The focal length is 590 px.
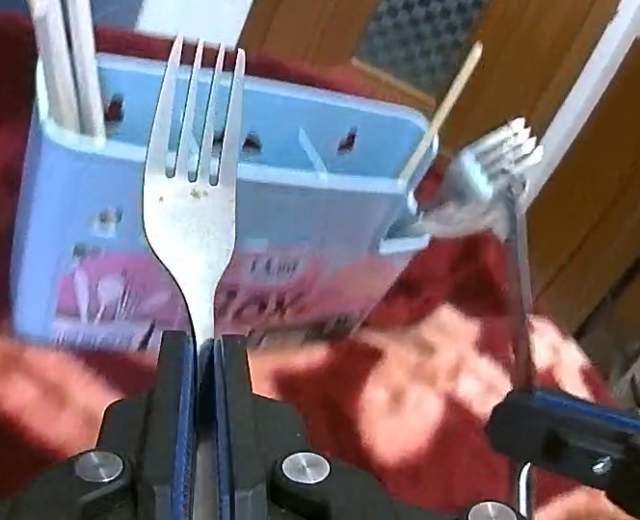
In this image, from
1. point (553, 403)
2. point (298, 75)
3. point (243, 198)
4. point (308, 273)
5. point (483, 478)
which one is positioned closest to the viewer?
point (553, 403)

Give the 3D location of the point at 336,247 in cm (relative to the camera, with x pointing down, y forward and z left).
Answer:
(-0.5, 25.5, -0.7)

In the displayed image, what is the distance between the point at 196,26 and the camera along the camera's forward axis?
152.4 cm

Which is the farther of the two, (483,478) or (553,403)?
(483,478)

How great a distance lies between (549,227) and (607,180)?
0.700ft

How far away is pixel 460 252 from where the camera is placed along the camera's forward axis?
0.436 metres

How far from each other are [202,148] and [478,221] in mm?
175

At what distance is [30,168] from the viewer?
19.9cm

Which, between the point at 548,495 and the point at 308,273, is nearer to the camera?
the point at 308,273

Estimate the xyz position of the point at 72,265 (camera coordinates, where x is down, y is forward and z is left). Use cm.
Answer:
(0.3, 20.8, 9.1)

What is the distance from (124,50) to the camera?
0.454 metres

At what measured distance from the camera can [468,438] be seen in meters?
0.303

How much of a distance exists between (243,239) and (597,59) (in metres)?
1.501

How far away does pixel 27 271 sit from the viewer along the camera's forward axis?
0.212m

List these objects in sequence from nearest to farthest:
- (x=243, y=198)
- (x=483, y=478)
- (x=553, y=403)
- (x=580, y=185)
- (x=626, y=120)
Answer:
(x=553, y=403), (x=243, y=198), (x=483, y=478), (x=626, y=120), (x=580, y=185)

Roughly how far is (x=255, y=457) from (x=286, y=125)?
0.694 feet

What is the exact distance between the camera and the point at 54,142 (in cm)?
17.1

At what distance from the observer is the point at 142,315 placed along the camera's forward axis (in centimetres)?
24.0

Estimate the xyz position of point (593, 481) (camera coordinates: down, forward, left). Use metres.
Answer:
(0.068, 0.160, -0.085)

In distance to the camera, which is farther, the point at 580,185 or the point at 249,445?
the point at 580,185

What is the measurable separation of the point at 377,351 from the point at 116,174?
0.606 feet

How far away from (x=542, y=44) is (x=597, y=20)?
17.0 cm

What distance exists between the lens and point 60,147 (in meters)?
0.172
